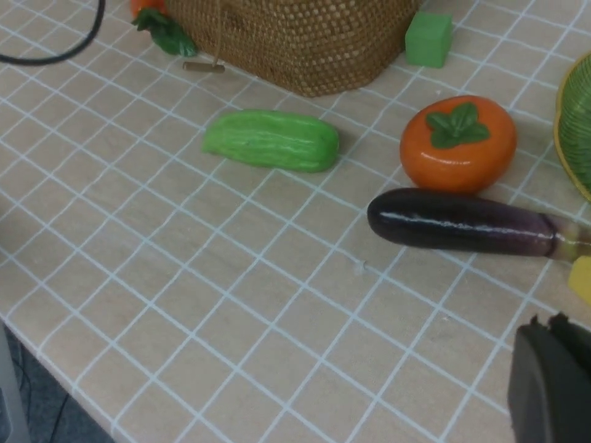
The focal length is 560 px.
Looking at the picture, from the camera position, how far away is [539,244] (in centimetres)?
36.4

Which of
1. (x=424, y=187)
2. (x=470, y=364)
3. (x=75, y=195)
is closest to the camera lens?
(x=470, y=364)

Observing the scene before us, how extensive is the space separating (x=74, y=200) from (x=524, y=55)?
43.9cm

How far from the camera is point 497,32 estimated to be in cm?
53.9

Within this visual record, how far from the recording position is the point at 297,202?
47.4 centimetres

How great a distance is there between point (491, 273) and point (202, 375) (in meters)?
0.222

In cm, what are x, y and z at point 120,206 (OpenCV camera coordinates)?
(-15.7, -1.3, 51.5)

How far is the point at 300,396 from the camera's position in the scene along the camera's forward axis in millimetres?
379

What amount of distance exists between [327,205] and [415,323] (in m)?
0.129

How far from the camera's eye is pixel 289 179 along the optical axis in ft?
1.609

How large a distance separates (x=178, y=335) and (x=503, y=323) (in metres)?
0.237

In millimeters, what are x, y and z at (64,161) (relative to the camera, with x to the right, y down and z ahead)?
(-224, -58, 564)

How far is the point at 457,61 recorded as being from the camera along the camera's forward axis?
1.732 ft

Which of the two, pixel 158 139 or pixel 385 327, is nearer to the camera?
pixel 385 327

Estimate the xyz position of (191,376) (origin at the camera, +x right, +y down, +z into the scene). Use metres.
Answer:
(-0.075, 0.112, 0.405)

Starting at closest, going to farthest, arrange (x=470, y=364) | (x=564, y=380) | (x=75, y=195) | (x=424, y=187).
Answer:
(x=564, y=380) → (x=470, y=364) → (x=424, y=187) → (x=75, y=195)

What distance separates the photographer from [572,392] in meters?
0.083

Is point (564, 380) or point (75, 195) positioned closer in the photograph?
point (564, 380)

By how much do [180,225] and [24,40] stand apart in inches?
15.14

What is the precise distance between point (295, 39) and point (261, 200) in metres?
0.142

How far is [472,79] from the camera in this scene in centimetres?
51.1

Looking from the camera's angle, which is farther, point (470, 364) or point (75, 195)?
point (75, 195)

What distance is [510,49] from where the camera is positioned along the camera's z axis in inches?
20.56
